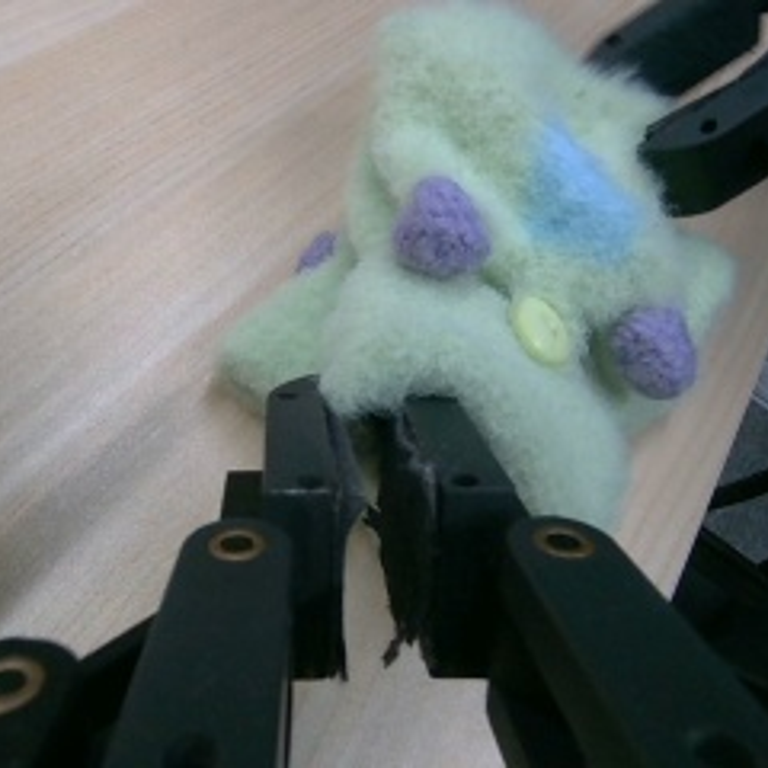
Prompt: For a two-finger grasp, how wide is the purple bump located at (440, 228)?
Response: 0.011 m

